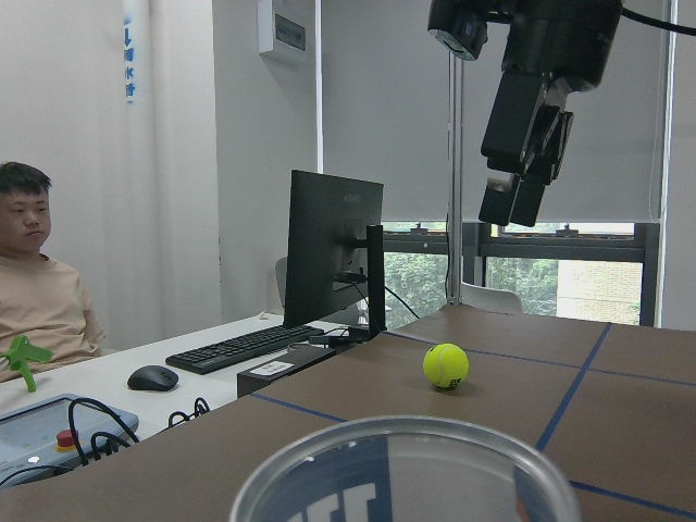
I'm trying to figure out if the surface at column 251, row 348 or the surface at column 187, row 71 is closer to the camera. Which? Reply in plain English.
Should be the surface at column 251, row 348.

Next, the distance between the surface at column 672, row 157 and the surface at column 280, row 110. Reply in plain English.
About 1.77 metres, straight-line.

Which is nearer to us in this shot, the surface at column 672, row 157 or the surface at column 280, row 110? Reply in plain English.
The surface at column 672, row 157 is closer.

So how far away from us is the surface at column 149, row 216 in this picture? Reply in plain English.
It's roughly 2.33 metres from the lens.

The surface at column 275, row 81 to the surface at column 311, row 122, how far? Reply in plain English.
Roughly 0.34 metres in a straight line.

is the camera less than 1.6 metres away from the surface at column 311, row 122
(Y/N)
N

Camera distance of the surface at column 275, row 81? Reply in plain English.
2.53 metres, roughly.

What is the Euclidean distance between the surface at column 251, row 348 and the surface at column 149, row 216? Reply in plain English.
Just about 1.32 metres.

